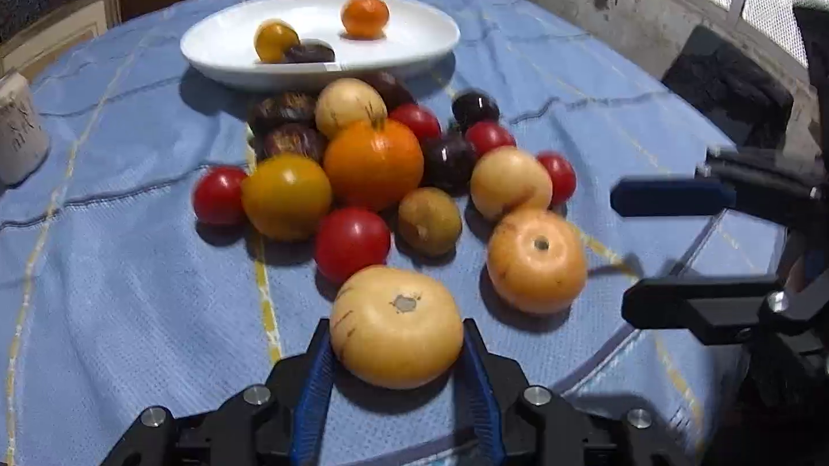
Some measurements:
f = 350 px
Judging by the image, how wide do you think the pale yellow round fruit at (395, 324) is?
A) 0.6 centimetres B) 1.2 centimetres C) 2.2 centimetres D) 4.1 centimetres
D
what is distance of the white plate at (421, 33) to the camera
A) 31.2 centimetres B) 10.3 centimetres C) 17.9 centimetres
A
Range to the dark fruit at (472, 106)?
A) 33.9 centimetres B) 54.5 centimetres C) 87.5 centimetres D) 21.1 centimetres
D
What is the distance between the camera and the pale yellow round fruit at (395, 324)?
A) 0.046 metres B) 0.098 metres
B
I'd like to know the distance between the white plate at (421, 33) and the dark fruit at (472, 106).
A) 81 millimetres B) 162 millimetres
B
